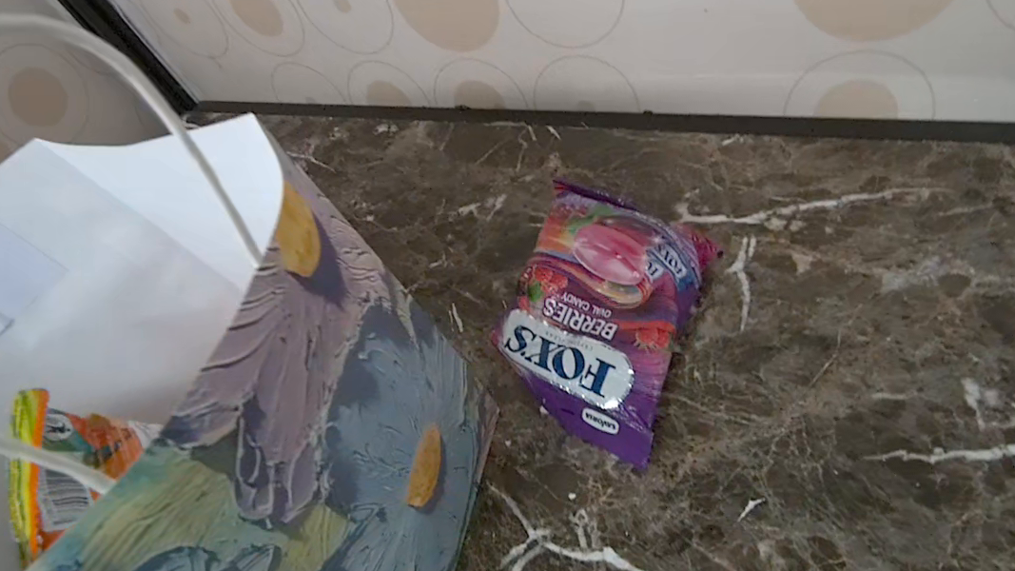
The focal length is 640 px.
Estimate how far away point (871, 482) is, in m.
0.342
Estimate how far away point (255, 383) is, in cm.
19.0
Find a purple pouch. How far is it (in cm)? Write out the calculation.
Position in the image: (613, 273)
Opposite edges: (559, 423), (645, 214)
Size in pixels = sqrt((645 - 559)^2 + (423 - 214)^2) = 226 px
Physical size ≈ 13.9 cm
Depth = focal length * physical size / size in pixels = 640 * 13.9 / 226 = 39.4 cm
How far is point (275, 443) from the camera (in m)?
0.202
